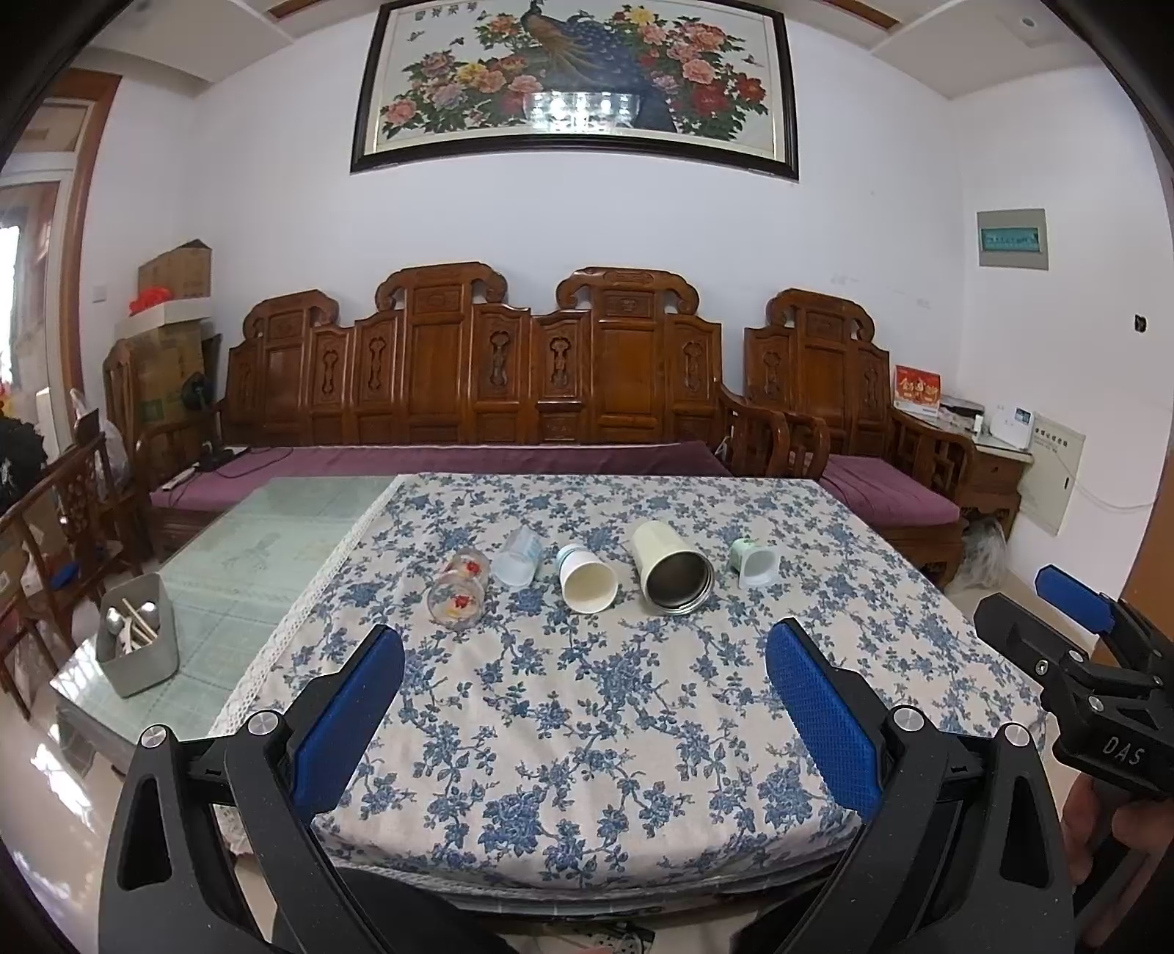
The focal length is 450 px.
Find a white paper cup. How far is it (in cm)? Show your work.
Location: (585, 578)
Edges: (564, 599), (601, 559)
Apparent span = sqrt((601 - 564)^2 + (599 - 559)^2) = 54 px
Physical span ≈ 6.7 cm
Distance from the camera = focal length * physical span / apparent span = 450 * 6.7 / 54 = 55.8 cm
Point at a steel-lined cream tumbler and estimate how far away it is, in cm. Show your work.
Location: (672, 569)
Edges: (643, 596), (687, 543)
Apparent span = sqrt((687 - 643)^2 + (596 - 543)^2) = 69 px
Physical span ≈ 8.3 cm
Distance from the camera = focal length * physical span / apparent span = 450 * 8.3 / 69 = 54.1 cm
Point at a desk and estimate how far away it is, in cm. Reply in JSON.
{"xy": [588, 720], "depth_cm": 39.7}
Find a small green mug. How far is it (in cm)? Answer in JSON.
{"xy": [756, 562], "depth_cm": 60.8}
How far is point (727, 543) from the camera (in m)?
0.732
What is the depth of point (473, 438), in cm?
161.0
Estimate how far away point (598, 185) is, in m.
1.401
